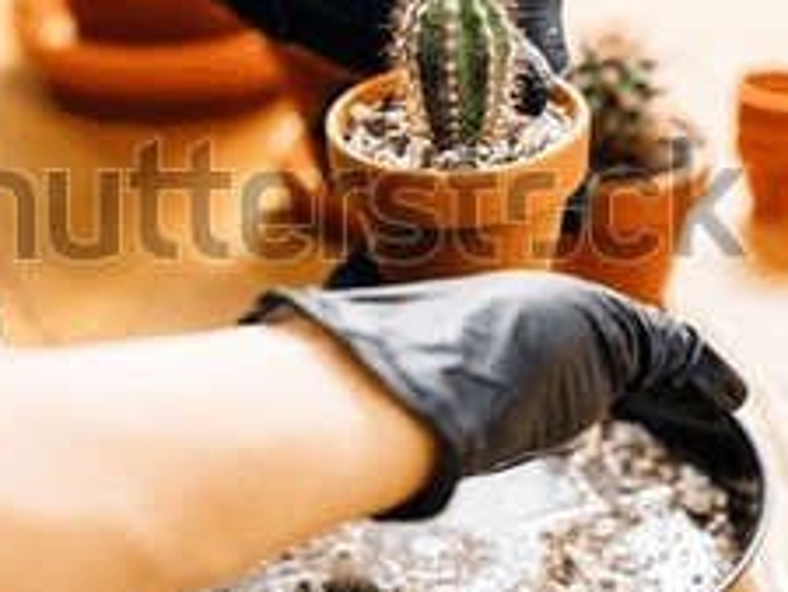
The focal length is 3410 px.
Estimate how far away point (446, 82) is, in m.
1.32
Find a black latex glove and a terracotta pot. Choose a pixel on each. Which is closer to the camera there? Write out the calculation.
Black latex glove: pixel (513, 362), depth ~ 117.9 cm
Terracotta pot: pixel (141, 47), depth ~ 171.0 cm
Compare the depths: 117.9 < 171.0
Closer to the camera: black latex glove
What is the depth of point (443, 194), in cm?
132.8
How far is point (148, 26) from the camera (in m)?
1.72
